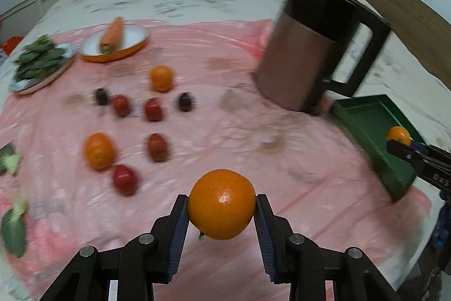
[request] Can the hand, opened 0.025 m, get around the small orange seen at <221, 203>? Return a boolean.
[reply] false
[request] Find the real distance, not the image one, between the red apple seen at <124, 177> and the carrot seen at <111, 41>.
[reply] 0.304 m
[request] I want to know how far the small orange seen at <221, 203> is from the camera.
[reply] 0.101 m
